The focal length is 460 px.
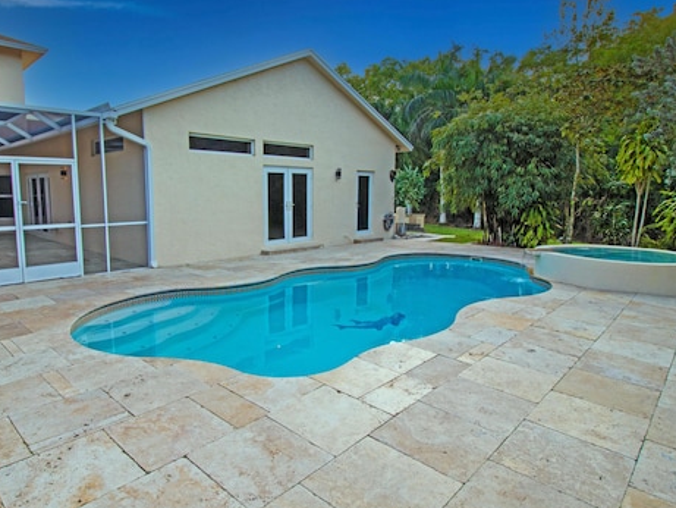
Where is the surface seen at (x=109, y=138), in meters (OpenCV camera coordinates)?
(-5.03, -2.53, 9.59)

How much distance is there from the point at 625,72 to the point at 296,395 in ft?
20.6

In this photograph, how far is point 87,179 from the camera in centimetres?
1067

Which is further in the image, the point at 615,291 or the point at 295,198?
the point at 295,198

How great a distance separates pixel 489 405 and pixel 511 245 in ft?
34.7

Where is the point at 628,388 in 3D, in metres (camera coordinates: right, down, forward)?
(2.40, 1.12, 4.07)

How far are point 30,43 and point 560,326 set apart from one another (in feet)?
57.8

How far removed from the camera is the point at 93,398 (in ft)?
11.2

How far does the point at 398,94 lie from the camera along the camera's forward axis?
2762 cm

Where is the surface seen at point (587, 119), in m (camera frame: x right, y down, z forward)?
(4.73, -2.57, 9.26)

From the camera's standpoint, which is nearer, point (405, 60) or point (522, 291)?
point (522, 291)

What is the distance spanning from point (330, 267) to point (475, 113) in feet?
23.2

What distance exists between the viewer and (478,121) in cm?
1240

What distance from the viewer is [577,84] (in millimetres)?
10181

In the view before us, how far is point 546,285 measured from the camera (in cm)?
861

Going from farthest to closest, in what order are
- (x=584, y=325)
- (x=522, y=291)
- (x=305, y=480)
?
(x=522, y=291) > (x=584, y=325) > (x=305, y=480)

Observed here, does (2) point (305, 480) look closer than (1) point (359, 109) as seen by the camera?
Yes

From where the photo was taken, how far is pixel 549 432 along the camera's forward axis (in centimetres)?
327

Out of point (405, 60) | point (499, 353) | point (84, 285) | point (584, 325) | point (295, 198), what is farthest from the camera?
point (405, 60)

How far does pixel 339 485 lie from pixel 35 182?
10664mm

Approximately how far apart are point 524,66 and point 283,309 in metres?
21.7

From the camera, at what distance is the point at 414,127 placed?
22.6 metres

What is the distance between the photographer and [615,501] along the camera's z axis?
8.46 ft
